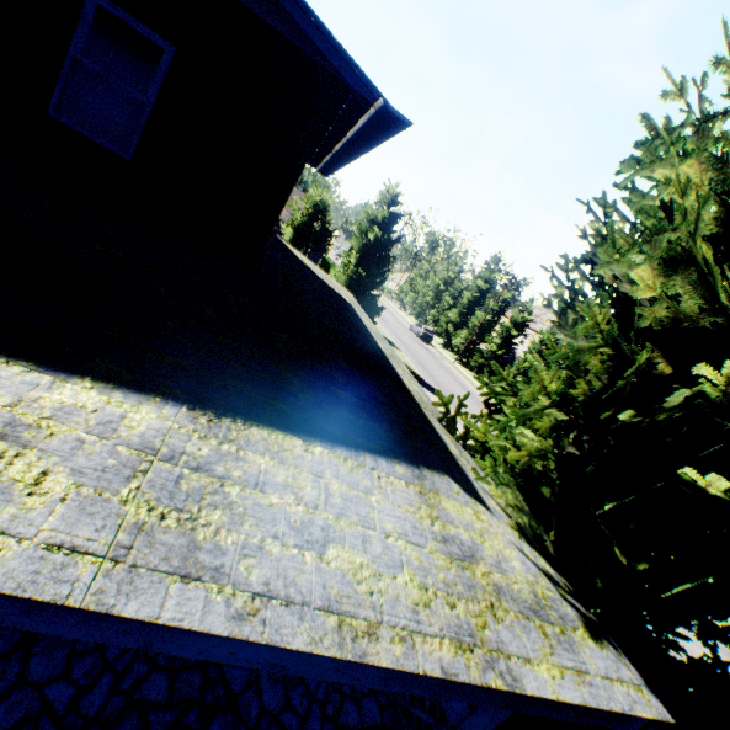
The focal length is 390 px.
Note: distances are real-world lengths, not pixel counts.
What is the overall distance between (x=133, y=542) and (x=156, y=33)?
617 cm

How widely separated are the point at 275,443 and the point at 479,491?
3247 mm

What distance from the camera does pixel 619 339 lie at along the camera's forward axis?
468 centimetres

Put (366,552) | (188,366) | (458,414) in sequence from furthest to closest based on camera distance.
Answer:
(458,414)
(188,366)
(366,552)

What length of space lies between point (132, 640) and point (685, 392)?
499cm

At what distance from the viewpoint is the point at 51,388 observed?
9.00 feet

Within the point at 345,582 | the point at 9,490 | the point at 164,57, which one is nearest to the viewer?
the point at 9,490

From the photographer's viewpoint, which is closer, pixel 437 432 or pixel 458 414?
pixel 437 432

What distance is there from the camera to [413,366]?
2962cm

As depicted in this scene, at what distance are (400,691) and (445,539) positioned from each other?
1.31 meters

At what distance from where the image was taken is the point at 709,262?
3.64m

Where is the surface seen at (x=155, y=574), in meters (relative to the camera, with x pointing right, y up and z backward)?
(-1.17, -1.18, -2.23)

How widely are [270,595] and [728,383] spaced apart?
167 inches

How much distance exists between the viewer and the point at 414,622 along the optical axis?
9.64 ft

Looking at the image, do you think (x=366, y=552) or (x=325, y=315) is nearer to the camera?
(x=366, y=552)

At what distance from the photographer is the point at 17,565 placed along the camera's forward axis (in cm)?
192

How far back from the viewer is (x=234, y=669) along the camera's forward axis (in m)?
4.94

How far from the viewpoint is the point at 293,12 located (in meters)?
4.89

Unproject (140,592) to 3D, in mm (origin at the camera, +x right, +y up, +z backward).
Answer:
(-1194, -1217, -2120)

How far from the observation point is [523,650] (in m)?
3.33

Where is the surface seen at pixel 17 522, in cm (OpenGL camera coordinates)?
(-179, -81, -205)

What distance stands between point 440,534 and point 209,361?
2858mm

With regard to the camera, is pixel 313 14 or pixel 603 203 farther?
pixel 603 203
